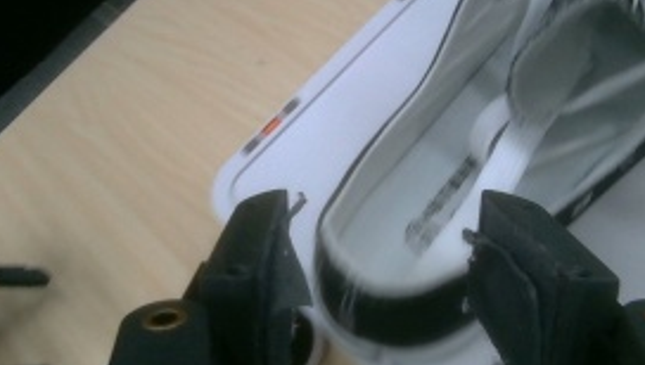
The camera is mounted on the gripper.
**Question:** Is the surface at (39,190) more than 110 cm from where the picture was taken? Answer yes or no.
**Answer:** No

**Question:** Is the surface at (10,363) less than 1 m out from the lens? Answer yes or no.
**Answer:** Yes

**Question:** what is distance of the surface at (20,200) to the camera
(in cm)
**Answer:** The camera is 49.8 cm from the surface at (20,200).

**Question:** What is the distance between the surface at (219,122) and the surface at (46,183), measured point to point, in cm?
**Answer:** roughly 18.2 cm

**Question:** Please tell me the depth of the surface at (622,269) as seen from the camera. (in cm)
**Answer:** The depth is 32.8 cm.

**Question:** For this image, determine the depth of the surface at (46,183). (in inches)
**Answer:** Looks like 19.6 in.

